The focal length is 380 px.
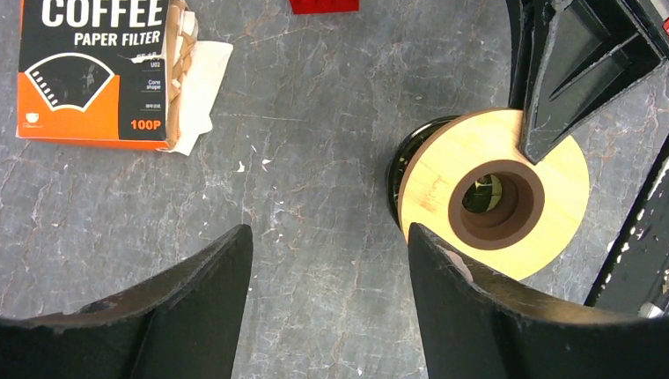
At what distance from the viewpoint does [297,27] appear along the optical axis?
0.367 m

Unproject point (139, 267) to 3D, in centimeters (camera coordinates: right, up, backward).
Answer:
(-19.3, -7.7, -37.5)

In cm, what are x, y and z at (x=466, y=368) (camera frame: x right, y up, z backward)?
(2.9, -4.0, -8.5)

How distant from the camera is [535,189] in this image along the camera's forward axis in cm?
23.5

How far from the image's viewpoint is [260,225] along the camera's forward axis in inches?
14.55

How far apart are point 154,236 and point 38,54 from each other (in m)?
0.187

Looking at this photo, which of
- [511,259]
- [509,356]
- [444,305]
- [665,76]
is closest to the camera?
[509,356]

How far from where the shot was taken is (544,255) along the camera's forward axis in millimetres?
248

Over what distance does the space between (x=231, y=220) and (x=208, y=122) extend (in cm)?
9.8

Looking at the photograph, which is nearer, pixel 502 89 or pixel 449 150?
pixel 449 150

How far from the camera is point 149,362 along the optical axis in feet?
0.216

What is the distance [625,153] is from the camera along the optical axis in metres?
0.354

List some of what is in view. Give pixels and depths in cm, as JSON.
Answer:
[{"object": "orange-and-black packet", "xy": [95, 65], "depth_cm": 31.9}, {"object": "coffee filter", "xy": [205, 84], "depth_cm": 36.5}]

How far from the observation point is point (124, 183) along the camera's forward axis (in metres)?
0.375

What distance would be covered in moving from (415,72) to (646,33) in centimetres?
19.3

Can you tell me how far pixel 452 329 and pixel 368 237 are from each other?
27.1cm

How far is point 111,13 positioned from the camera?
1.049 feet

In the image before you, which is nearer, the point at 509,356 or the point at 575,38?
the point at 509,356
